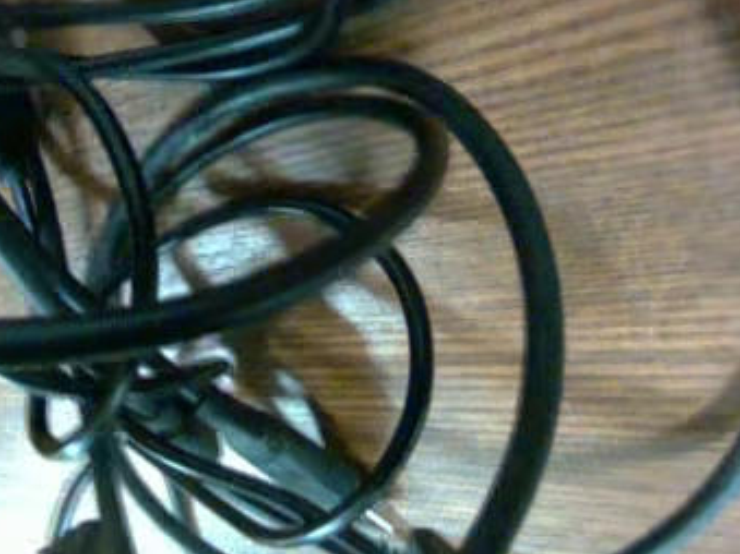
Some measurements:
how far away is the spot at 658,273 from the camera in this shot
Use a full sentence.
From where the picture was taken, the spot at 658,273 is about 4.1 in away.
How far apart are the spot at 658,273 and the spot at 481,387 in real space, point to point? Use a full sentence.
The actual distance between the spot at 658,273 and the spot at 481,387 is close to 1.4 in.
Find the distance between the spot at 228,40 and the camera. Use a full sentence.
The estimated depth of the spot at 228,40 from the camera is 4.1 in.
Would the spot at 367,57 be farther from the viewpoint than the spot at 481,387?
no
